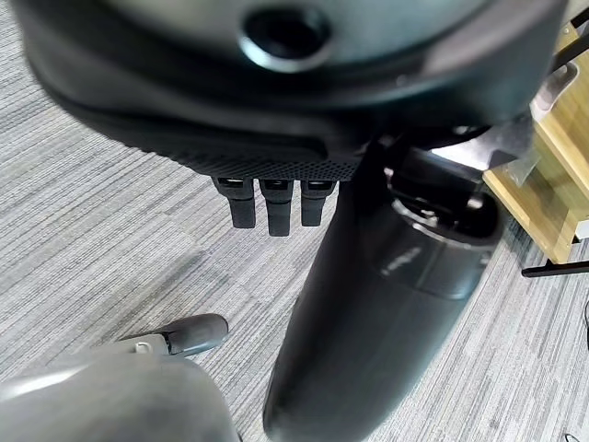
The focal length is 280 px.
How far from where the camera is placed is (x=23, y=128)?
0.495 meters

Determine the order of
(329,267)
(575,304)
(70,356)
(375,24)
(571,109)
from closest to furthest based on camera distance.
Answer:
(375,24)
(329,267)
(70,356)
(571,109)
(575,304)

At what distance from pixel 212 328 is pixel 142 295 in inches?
5.63

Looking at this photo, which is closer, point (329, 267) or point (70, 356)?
point (329, 267)

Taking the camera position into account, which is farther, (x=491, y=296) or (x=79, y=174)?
(x=491, y=296)

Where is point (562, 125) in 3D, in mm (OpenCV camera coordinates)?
(627, -258, 673)

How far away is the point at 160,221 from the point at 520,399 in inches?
43.00

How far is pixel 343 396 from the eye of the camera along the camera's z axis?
66 mm

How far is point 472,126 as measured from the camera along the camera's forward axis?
55 mm

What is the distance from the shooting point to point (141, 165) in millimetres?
552

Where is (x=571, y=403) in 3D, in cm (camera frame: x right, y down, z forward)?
(89.2, 58.1, 91.0)

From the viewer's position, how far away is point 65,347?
46.9 cm

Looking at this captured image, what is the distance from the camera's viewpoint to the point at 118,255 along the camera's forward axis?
514 mm

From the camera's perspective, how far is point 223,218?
587 millimetres

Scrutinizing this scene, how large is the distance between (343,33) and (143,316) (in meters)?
0.590

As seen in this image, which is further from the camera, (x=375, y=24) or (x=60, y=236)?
(x=60, y=236)

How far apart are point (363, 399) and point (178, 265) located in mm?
547

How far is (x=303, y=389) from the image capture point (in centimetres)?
7.0

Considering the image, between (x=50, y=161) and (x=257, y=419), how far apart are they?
62.1 cm

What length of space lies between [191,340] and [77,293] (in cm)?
21.5

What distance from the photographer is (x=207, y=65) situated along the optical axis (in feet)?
0.150

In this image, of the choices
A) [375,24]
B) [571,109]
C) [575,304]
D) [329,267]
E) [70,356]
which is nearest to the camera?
[375,24]

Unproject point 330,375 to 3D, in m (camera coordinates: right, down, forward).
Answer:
(0.006, 0.034, 0.065)
